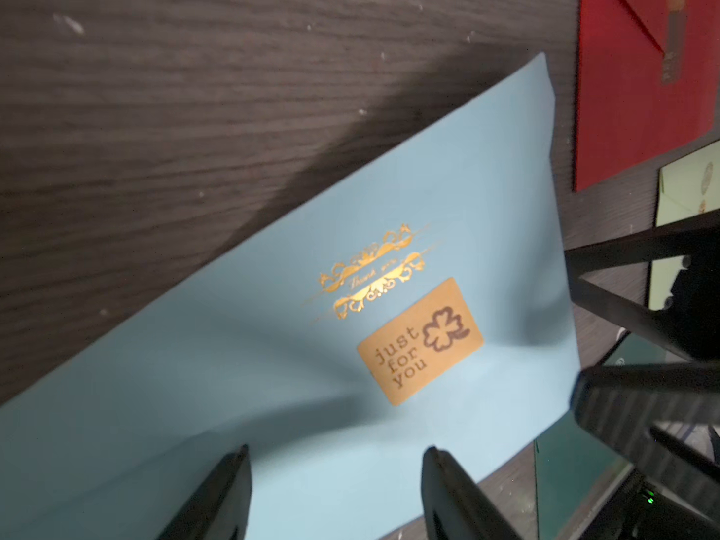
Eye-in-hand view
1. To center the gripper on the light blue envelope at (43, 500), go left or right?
left
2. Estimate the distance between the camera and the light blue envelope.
approx. 7.1 cm
